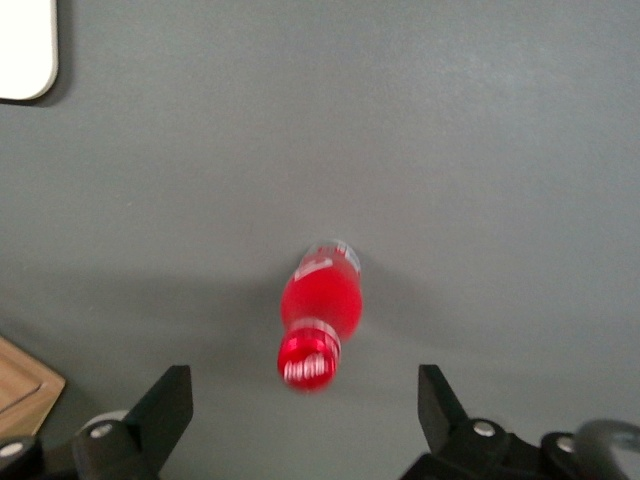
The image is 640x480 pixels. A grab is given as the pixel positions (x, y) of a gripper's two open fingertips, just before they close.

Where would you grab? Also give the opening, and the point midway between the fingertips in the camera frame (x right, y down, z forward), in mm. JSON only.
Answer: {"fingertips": [[267, 316], [362, 336]], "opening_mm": 50, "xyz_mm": [-5, 44, 196]}

